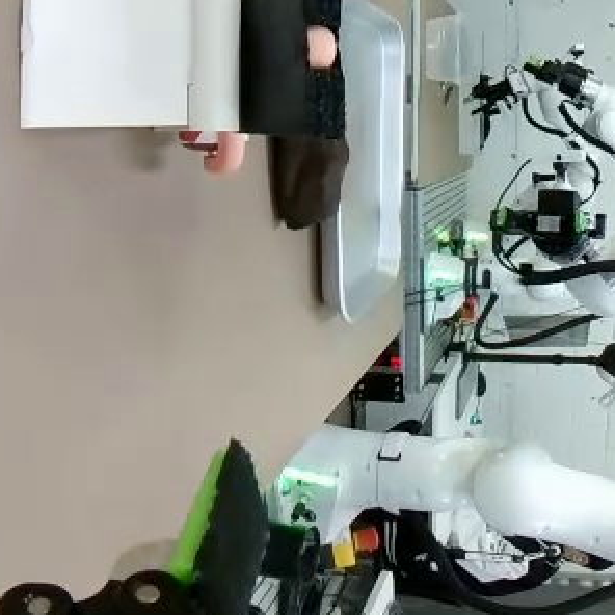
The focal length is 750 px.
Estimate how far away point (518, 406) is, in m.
3.893
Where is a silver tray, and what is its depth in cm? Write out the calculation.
Position in the image: (364, 237)
Edges: (359, 317), (367, 1)
Span in pixels = √((367 − 359)² + (317 − 1)²) = 316 px
Physical span ≈ 37.2 cm
Distance = focal length × physical span / span in pixels = 750 × 37.2 / 316 = 88.3 cm
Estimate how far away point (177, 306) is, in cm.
49.5
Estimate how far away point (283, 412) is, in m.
0.686
